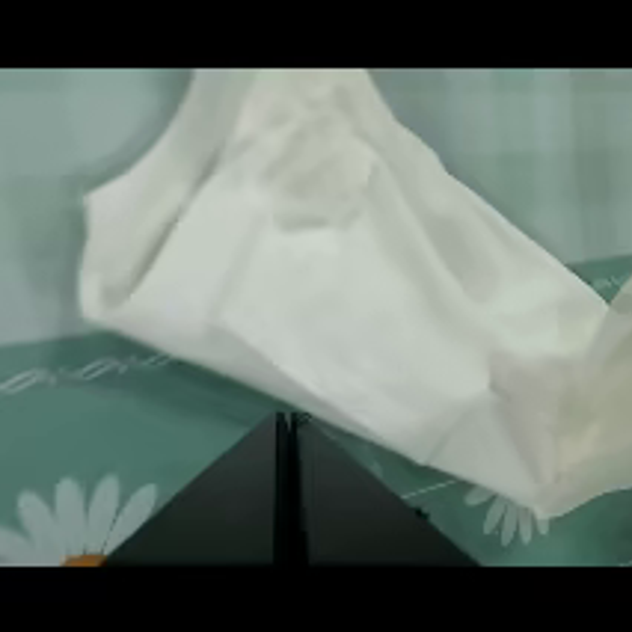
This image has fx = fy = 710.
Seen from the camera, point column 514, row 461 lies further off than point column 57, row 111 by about 172 mm.
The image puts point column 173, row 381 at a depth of 369 mm.
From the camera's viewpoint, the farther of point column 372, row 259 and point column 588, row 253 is point column 588, row 253.
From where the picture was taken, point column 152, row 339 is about 362 mm away.
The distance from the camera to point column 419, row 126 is 443 mm.
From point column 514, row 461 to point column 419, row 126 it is 239 mm.
